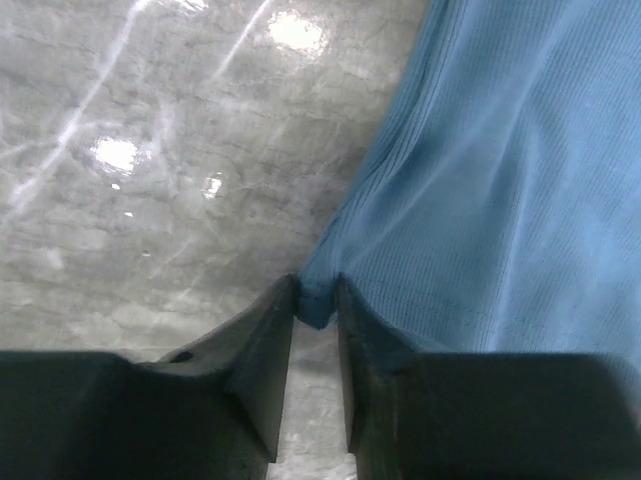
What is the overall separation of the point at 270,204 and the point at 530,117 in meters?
0.094

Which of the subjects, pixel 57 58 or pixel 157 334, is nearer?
pixel 57 58

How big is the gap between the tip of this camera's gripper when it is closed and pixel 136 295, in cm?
6.9

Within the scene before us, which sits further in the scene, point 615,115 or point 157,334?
point 157,334

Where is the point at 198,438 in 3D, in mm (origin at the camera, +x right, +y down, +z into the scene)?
(-19, 29, 56)

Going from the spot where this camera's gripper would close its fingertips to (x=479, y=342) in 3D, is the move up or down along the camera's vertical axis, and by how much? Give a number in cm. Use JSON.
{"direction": "down", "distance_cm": 2.3}

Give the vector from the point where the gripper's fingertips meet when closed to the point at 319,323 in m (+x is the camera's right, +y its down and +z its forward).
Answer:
(0.002, 0.015, 0.004)

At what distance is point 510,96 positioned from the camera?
0.128m

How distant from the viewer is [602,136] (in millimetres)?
135

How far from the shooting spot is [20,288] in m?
0.150

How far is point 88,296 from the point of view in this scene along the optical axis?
0.152 metres

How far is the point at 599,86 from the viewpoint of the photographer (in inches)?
5.14

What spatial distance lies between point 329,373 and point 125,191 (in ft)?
0.350

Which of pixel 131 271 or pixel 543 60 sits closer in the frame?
pixel 543 60

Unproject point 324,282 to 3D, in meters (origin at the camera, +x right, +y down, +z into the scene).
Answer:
(-0.002, 0.017, 0.147)

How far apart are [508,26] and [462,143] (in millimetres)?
38

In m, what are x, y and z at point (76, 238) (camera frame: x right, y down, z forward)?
(-0.093, 0.000, 0.144)

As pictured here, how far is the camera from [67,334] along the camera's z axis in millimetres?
156

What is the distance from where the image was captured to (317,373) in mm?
166

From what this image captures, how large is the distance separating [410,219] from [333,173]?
0.032 meters

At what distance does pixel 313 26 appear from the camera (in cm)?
12.5

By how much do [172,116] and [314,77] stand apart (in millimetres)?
50

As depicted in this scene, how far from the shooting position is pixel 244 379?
7.1 cm

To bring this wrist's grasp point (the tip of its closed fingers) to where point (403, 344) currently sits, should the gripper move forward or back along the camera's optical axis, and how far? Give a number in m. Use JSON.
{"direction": "back", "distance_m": 0.066}

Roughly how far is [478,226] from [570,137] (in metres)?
0.043
